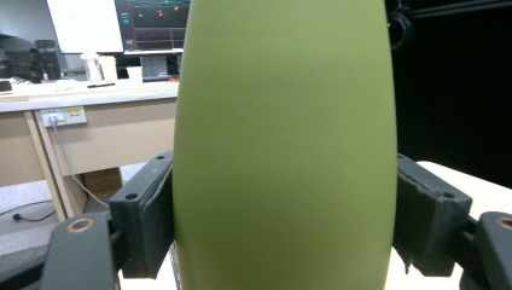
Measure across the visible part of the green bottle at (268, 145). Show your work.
Actual size ~ 5.7 cm
Edges: (174, 145), (395, 145)
Size in the image = 395 - 174 = 221 px
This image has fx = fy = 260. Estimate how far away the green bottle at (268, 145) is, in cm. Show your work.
Distance from the camera = focal length * actual size / size in the image = 260 * 5.7 / 221 = 6.7 cm
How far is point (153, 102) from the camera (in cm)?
138.0
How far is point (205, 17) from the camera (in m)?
0.062
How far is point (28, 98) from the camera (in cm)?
116.5
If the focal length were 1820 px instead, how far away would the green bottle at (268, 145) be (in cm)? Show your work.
Distance from the camera = focal length * actual size / size in the image = 1820 * 5.7 / 221 = 46.9 cm
